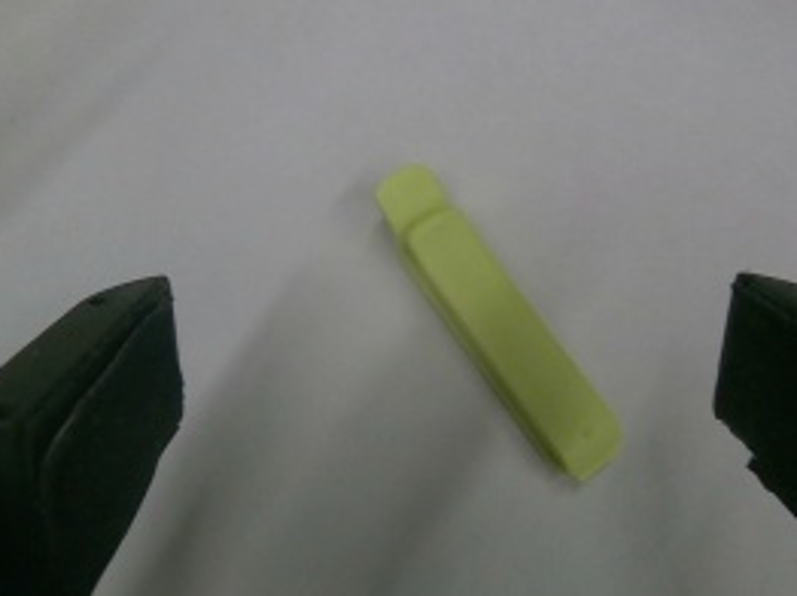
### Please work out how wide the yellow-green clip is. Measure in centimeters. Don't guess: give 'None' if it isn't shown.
Around 1.5 centimeters.

